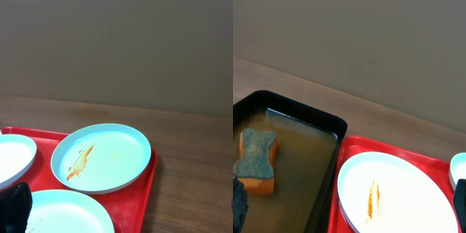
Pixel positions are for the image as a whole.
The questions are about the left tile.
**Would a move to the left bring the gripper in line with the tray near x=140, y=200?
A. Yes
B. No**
B

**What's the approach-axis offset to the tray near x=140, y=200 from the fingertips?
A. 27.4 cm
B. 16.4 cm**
B

